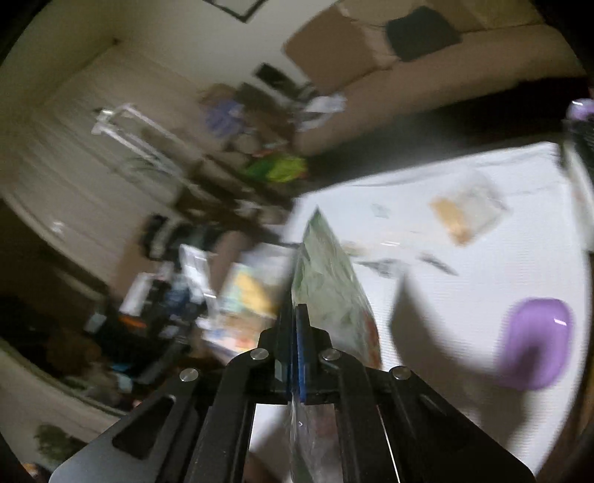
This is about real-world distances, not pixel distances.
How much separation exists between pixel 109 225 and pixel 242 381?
180.3 centimetres

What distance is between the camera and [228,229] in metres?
1.221

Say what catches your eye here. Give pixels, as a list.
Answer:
- purple bowl-shaped tub (534,341)
- bench (483,408)

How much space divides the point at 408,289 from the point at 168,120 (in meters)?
2.120

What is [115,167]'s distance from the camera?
127.5 cm

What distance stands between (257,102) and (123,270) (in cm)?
168.9

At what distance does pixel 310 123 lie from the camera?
115.6 centimetres

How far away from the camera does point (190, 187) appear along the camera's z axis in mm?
1286

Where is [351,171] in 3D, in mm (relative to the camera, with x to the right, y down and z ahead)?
(340, -424, 1216)

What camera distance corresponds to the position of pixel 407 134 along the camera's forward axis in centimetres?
85.0

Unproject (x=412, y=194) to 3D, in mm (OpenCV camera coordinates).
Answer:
(281, -122, 468)

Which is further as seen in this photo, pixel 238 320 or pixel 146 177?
pixel 146 177

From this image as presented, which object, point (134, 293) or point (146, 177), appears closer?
point (134, 293)

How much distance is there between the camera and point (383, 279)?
0.436 metres

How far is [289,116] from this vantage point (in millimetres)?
1213

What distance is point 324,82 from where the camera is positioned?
1.277 m

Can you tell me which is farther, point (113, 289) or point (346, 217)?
point (113, 289)

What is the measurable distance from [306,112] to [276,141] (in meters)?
0.469
